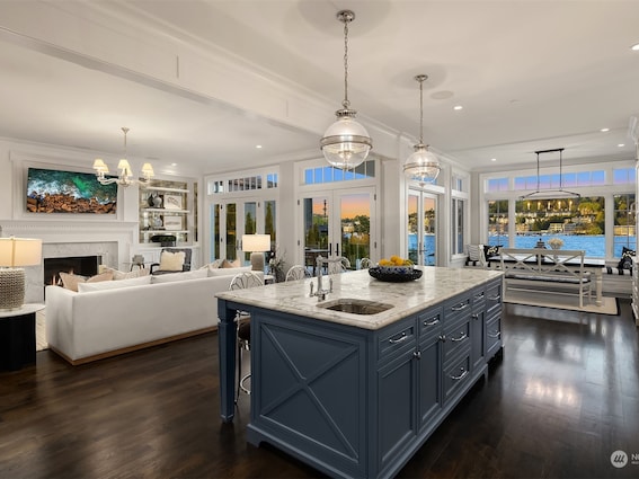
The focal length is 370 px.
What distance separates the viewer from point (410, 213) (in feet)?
22.7

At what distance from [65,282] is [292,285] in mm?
2741

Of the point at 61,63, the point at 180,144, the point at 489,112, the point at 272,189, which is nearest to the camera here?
the point at 61,63

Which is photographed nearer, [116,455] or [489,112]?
[116,455]

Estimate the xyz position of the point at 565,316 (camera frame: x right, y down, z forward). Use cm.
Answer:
(361, 113, 532)

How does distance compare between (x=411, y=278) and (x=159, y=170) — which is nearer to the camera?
(x=411, y=278)

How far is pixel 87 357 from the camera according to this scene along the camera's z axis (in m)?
3.70

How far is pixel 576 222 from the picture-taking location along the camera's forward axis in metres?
8.00

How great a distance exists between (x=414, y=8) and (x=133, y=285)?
3.74 meters

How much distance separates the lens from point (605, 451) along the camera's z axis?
6.97ft

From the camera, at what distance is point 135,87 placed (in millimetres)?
4164

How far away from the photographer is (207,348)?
408 cm

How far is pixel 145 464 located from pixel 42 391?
1605mm

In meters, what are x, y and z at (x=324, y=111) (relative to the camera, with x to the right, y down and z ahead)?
(0.06, -1.55, 4.48)

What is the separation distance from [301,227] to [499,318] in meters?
4.70

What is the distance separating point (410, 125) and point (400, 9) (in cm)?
295

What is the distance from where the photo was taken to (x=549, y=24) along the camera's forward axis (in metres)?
2.79

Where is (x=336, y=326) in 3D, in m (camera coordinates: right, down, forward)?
(0.09, 0.44, 1.88)

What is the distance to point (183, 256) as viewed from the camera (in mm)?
8176

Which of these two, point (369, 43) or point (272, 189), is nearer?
point (369, 43)

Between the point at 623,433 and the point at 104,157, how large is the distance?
8829 mm

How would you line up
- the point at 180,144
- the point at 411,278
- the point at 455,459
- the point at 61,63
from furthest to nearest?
the point at 180,144, the point at 61,63, the point at 411,278, the point at 455,459

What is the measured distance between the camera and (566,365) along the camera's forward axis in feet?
11.3
